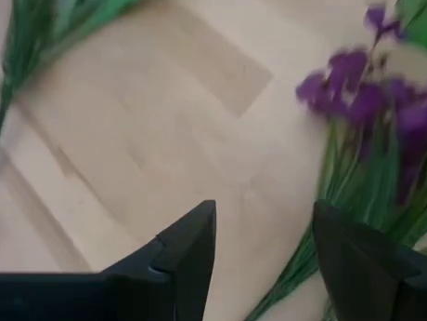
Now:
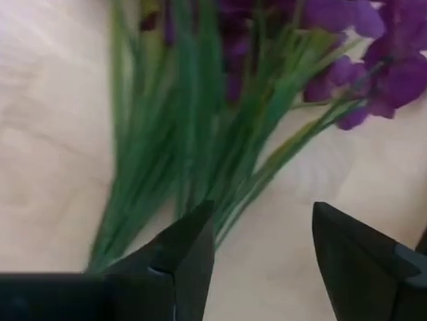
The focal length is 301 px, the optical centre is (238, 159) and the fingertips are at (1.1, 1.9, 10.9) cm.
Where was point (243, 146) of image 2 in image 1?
[403, 235]
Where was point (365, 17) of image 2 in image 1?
out of view
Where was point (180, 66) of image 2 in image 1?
[367, 174]
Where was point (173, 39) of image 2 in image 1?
[363, 158]
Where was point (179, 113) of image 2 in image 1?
[360, 203]
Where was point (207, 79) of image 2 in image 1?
[384, 182]
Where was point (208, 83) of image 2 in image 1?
[385, 185]
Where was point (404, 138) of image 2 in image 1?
out of view
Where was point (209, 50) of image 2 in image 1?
[388, 169]
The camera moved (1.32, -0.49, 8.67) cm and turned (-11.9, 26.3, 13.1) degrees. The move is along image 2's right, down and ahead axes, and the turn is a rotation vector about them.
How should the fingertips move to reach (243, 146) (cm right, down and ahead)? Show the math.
In image 1: (403, 235)
Lens distortion: small, but the point shifts too little to triangulate reliably
Estimated depth ≈ 15.3 cm
Right of the camera = (x - centre x) * depth / focal length = (243 - 238) * 15.3 / 301 = 0.3 cm
Down from the camera = (y - centre y) * depth / focal length = (146 - 159) * 15.3 / 301 = -0.7 cm
From the fingertips = (right, down, depth) - fingertips = (0.3, -0.7, 15.3) - (1.1, 1.9, 10.9) = (-0.8, -2.6, 4.4) cm
Would the fingertips close on that exact spot? no
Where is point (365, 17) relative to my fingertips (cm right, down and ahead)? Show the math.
In image 1: out of view, so can't triangulate
Estimated depth ≈ 9.8 cm
Right of the camera = (x - centre x) * depth / focal length = (365 - 238) * 9.8 / 301 = 4.1 cm
Down from the camera = (y - centre y) * depth / focal length = (17 - 159) * 9.8 / 301 = -4.6 cm
From the fingertips = (right, down, depth) - fingertips = (4.1, -4.6, 9.8) - (1.1, 1.9, 10.9) = (3.0, -6.5, -1.1) cm
Would the fingertips close on that exact spot? no
